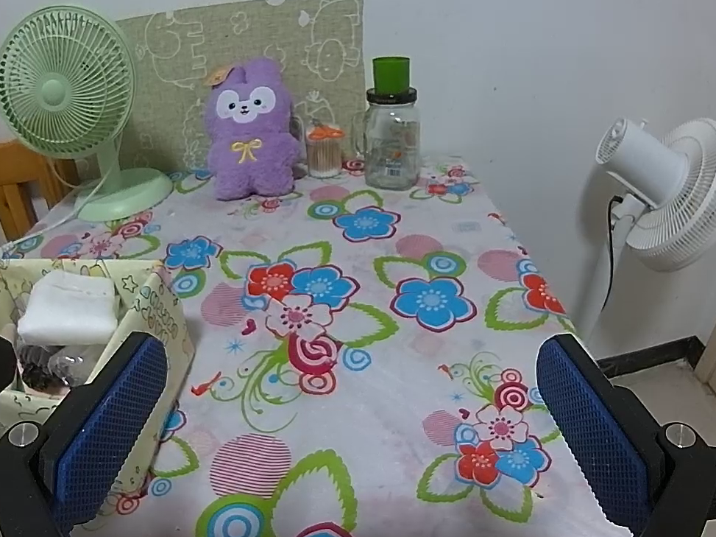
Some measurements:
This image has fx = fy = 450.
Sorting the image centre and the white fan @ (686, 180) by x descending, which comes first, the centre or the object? the object
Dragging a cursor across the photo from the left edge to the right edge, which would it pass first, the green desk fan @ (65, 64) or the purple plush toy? the green desk fan
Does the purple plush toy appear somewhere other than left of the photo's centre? no
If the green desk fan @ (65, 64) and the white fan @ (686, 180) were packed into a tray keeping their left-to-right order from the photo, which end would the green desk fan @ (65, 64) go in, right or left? left
